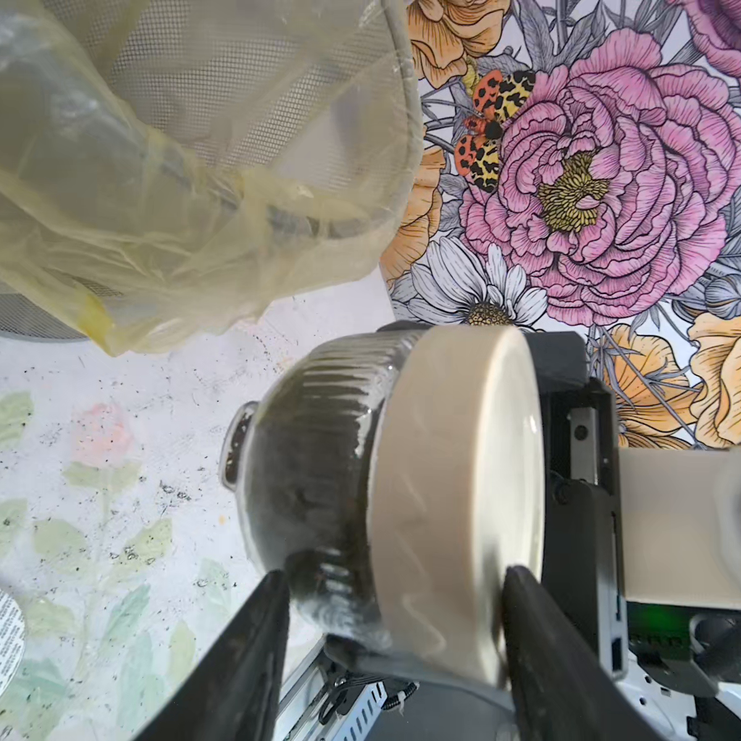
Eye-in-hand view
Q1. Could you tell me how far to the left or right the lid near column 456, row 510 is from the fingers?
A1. Right 11 millimeters.

